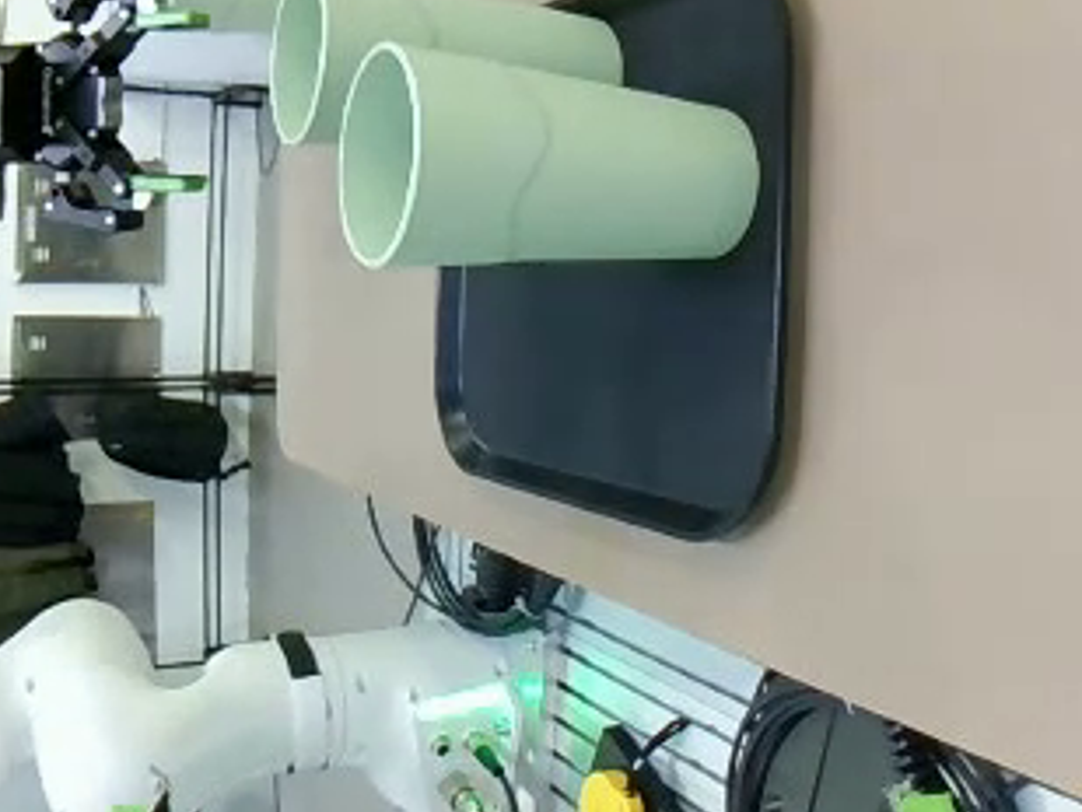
Question: How wide is the cup at pixel (x=477, y=162), for grasping purposes?
a) 4cm
b) 7cm
c) 2cm
d) 1cm
Answer: b)

Question: how far apart the black tray at pixel (x=604, y=386) and the cup at pixel (x=477, y=162)
a) 31cm
b) 21cm
Answer: b)

Question: Which one is closer to the lens, the black tray or the cup at pixel (x=477, y=162), in this image?
a) the cup
b) the black tray
Answer: a)

Question: The cup at pixel (x=477, y=162): how long?
a) 8cm
b) 4cm
c) 2cm
d) 17cm
Answer: d)

